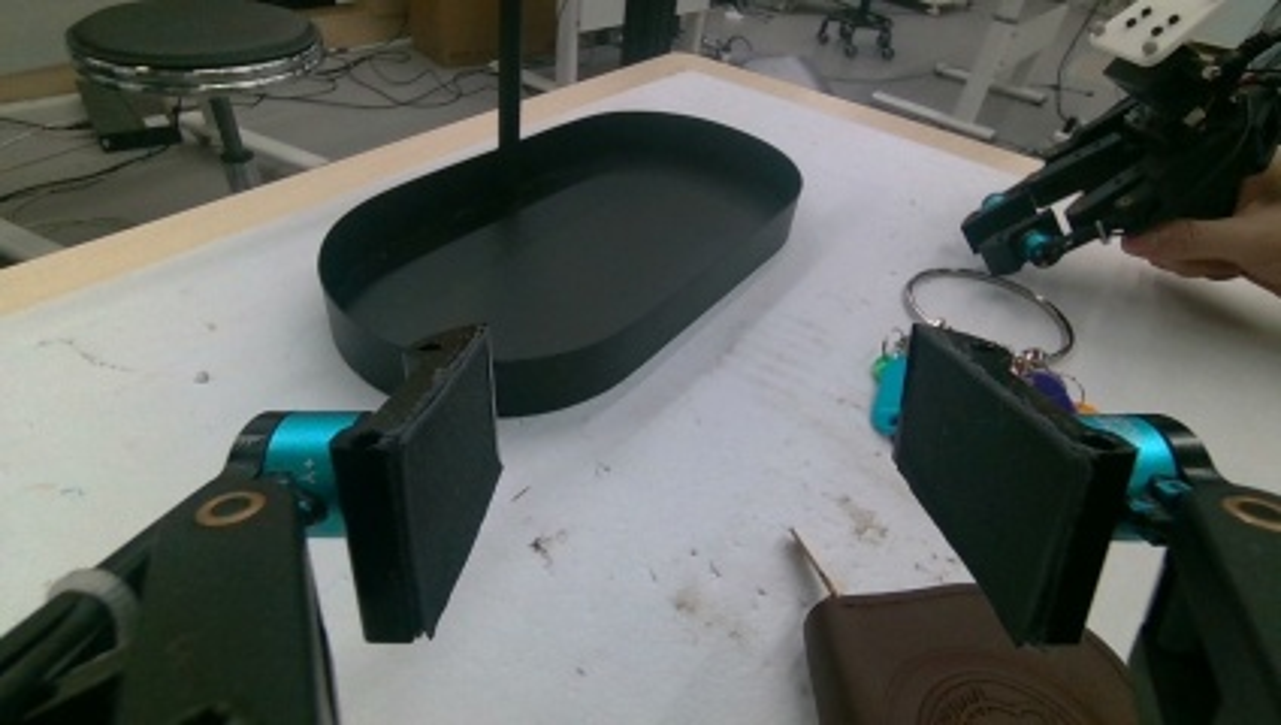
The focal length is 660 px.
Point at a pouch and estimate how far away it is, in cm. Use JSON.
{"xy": [965, 660], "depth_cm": 17.5}
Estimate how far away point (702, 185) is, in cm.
43.7
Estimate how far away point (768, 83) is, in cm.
63.0
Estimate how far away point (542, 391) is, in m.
0.255
